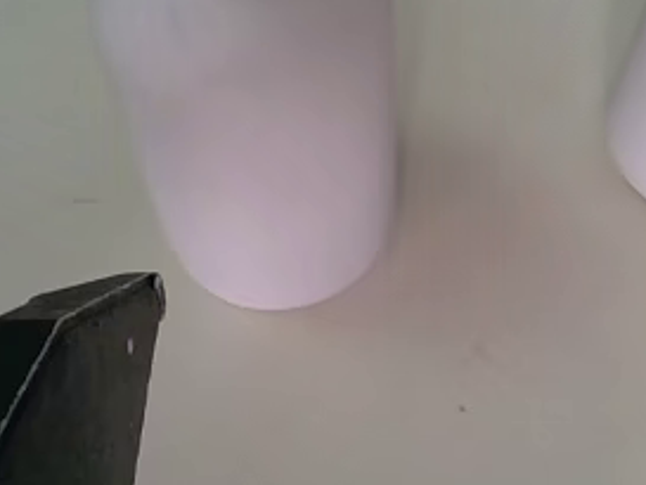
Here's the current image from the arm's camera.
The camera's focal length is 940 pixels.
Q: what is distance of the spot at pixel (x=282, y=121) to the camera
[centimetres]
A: 22.4 cm
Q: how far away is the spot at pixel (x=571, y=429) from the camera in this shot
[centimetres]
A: 26.2 cm
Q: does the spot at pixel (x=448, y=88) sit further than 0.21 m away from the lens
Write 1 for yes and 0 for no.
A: 1
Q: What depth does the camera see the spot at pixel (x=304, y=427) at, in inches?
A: 10.5 in
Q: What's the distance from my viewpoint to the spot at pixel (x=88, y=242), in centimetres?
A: 30.7 cm
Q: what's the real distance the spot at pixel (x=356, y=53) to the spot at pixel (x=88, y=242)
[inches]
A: 5.0 in
